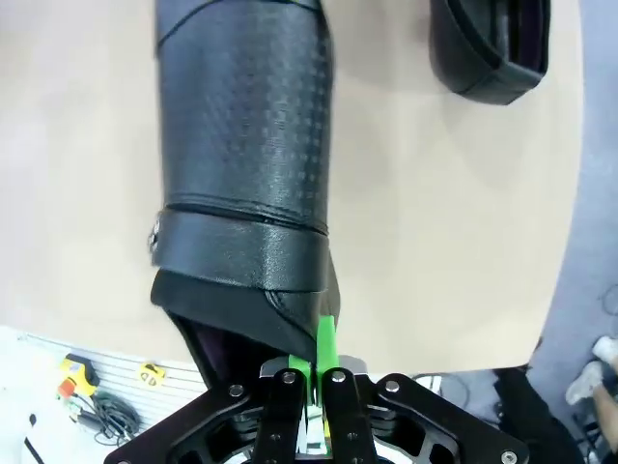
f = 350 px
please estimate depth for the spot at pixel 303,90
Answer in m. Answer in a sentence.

Measured from the camera, the spot at pixel 303,90 is 0.102 meters away.

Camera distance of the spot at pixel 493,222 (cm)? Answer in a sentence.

Looking through the camera, the spot at pixel 493,222 is about 27.5 centimeters away.

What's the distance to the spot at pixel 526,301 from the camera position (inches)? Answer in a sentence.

From the viewpoint of this photo, the spot at pixel 526,301 is 11.9 inches away.

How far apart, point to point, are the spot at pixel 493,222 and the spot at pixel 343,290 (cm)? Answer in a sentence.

The estimated distance from the spot at pixel 343,290 to the spot at pixel 493,222 is 15.0 centimeters.

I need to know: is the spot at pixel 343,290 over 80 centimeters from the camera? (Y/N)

N

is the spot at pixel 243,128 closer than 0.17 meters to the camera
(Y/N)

Y

